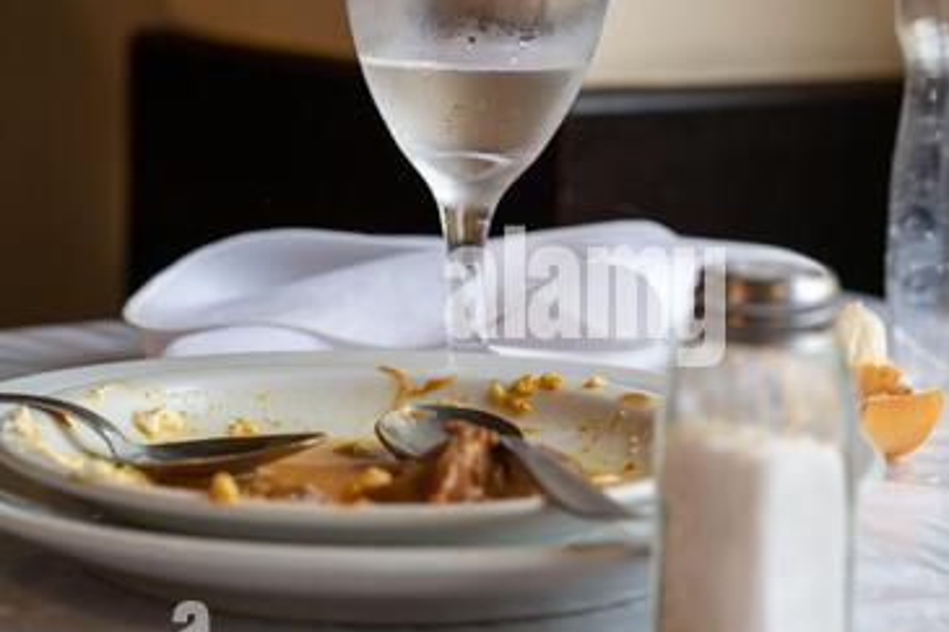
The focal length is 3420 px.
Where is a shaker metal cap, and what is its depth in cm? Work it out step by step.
Pixel: (778, 295)
Opposite edges: (703, 282), (838, 297)
Span in the image = √((838 - 703)² + (297 - 282)²) = 136 px
Physical span ≈ 3.5 cm
Distance = focal length × physical span / span in the image = 3420 × 3.5 / 136 = 88.0 cm
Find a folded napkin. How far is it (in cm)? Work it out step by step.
Pixel: (412, 295)
Opposite edges: (131, 300), (796, 258)
Span in the image = √((796 - 131)² + (300 - 258)²) = 666 px
Physical span ≈ 26.9 cm
Distance = focal length × physical span / span in the image = 3420 × 26.9 / 666 = 138.1 cm
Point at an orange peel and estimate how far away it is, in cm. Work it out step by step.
Pixel: (903, 420)
Opposite edges: (867, 433), (945, 404)
Span in the image = √((945 - 867)² + (433 - 404)²) = 83 px
Physical span ≈ 2.8 cm
Distance = focal length × physical span / span in the image = 3420 × 2.8 / 83 = 115.4 cm
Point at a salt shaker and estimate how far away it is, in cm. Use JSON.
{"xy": [760, 492], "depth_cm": 87.5}
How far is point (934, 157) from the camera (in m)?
1.60
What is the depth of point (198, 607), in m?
0.96
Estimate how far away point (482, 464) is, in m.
0.99
